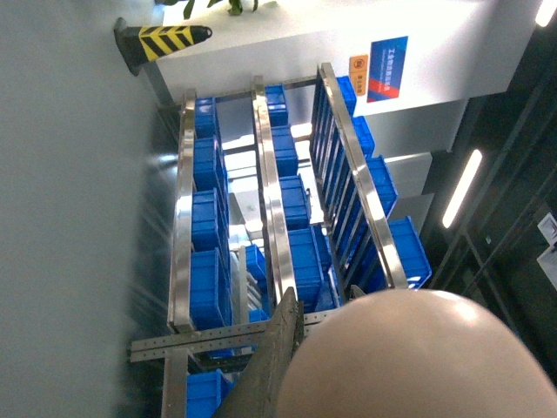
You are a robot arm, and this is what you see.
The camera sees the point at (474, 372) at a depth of six centimetres.
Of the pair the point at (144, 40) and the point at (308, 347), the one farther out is the point at (144, 40).
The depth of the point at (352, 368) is seven centimetres.
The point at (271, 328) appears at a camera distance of nine centimetres.
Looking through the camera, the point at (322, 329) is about eight centimetres away.
